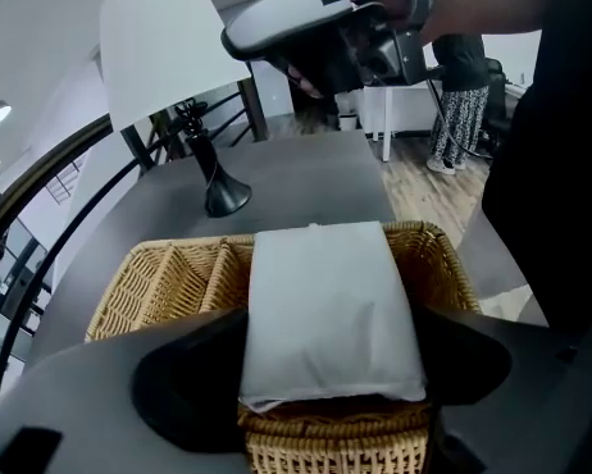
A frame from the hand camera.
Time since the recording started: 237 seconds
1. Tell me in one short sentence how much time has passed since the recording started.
237 seconds have passed since the recording started.
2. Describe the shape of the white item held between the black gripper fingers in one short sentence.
It is roughly rectangular.
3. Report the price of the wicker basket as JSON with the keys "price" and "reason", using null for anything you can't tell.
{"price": null, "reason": "The price can't be told from the photo."}
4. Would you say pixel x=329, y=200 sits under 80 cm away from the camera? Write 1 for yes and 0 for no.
1
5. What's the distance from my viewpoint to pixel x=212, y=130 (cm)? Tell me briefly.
Close to 384.9 cm.
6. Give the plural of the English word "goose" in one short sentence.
The plural of "goose" is "geese".
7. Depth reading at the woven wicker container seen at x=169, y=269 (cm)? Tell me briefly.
17.3 cm, roughly.
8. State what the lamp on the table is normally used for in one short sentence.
It is normally used to light up a room or table.
